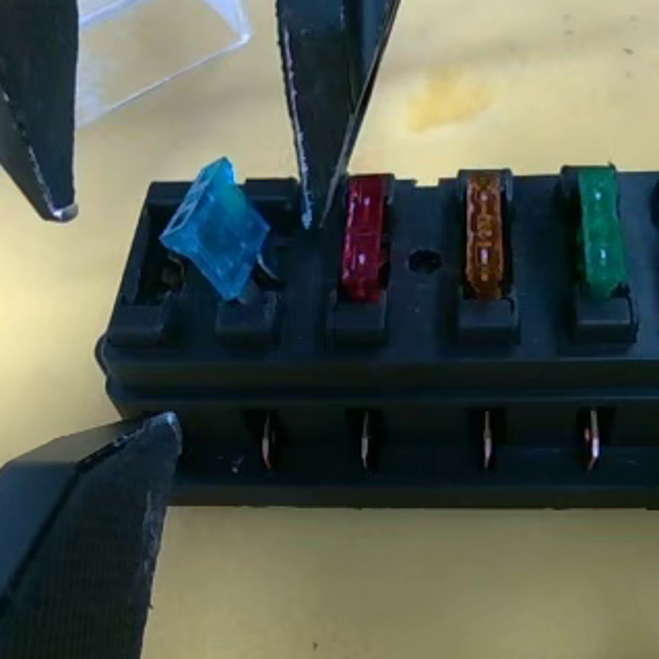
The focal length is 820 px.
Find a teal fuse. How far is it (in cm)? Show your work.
Position in the image: (215, 232)
Opposite edges: (185, 193), (274, 271)
Size in the image = √((274 - 185)² + (271 - 193)²) = 118 px
Actual size ≈ 1.7 cm
Distance = focal length × actual size / size in the image = 820 × 1.7 / 118 = 11.8 cm
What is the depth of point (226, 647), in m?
0.122
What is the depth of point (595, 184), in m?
0.123
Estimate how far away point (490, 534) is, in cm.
12.9
